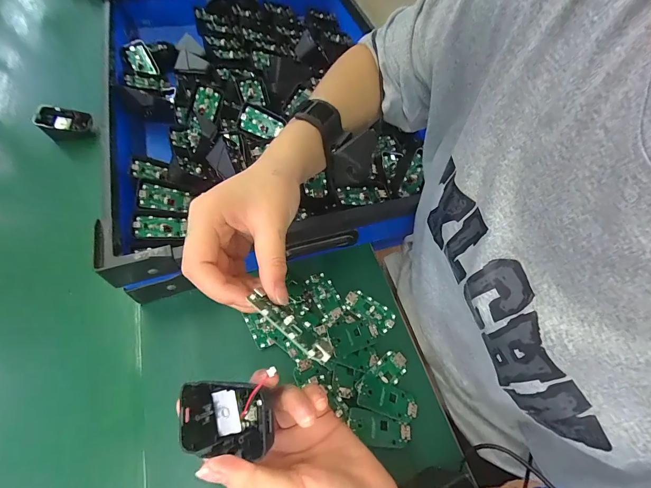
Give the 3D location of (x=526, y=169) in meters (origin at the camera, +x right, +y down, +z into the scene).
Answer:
(0.130, -0.048, 0.213)

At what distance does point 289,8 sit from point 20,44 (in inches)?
31.75

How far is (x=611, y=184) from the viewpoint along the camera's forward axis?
164mm

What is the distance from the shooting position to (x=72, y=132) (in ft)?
1.676

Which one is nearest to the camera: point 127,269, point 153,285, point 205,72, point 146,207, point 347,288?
point 127,269

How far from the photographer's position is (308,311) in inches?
15.28

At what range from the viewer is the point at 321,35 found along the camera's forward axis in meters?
0.666

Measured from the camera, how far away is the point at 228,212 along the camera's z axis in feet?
0.717

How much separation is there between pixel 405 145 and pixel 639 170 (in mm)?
378

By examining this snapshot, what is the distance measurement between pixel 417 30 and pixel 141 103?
40.2 cm

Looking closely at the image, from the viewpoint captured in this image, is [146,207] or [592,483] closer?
[592,483]

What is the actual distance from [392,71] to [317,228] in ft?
0.596

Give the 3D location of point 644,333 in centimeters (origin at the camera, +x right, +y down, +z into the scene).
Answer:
(16.1, 4.5, 16.6)

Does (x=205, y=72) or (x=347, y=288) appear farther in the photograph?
(x=347, y=288)

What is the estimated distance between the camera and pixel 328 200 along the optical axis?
41.7 cm

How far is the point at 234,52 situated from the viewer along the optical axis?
611 millimetres

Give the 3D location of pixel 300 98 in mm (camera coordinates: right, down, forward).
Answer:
(-38, -223, 502)

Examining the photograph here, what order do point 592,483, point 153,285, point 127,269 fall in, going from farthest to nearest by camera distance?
point 153,285 > point 127,269 > point 592,483

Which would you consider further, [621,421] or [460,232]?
[460,232]

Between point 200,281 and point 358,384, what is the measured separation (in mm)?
225

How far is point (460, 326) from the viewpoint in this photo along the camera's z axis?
342 mm

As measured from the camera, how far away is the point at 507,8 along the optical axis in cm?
22.0

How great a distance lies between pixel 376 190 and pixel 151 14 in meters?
0.615
